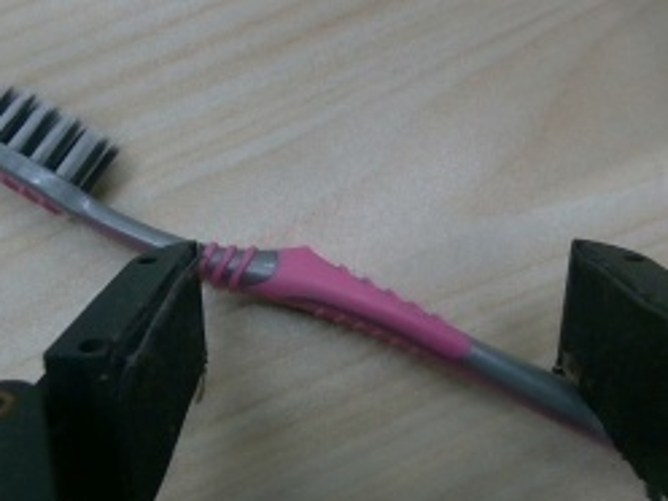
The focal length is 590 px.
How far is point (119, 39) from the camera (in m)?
0.127
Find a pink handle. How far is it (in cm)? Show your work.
Pixel: (308, 284)
Endpoints: (275, 270), (463, 335)
Apparent span = sqrt((463 - 275)**2 + (335 - 270)**2) = 199 px
Real span ~ 3.6 cm
Depth = focal length * real span / apparent span = 590 * 3.6 / 199 = 10.7 cm
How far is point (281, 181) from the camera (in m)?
0.120
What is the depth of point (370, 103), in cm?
12.4
